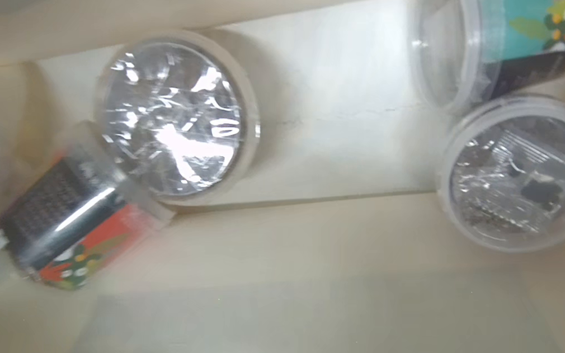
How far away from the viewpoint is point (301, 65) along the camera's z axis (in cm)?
24.0

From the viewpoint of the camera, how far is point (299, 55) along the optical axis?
0.238 metres

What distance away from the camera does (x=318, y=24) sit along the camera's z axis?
22.9 centimetres

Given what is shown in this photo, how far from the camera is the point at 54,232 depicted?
198mm

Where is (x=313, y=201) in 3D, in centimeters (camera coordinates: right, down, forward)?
(2.1, 1.5, 23.6)

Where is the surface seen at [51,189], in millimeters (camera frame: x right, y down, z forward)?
(-115, 8, 203)

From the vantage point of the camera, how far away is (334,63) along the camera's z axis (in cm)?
23.7

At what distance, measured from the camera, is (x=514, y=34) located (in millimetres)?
160

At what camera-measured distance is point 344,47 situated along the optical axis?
9.15 inches

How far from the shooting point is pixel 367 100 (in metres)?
0.240

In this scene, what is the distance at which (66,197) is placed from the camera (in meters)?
0.199
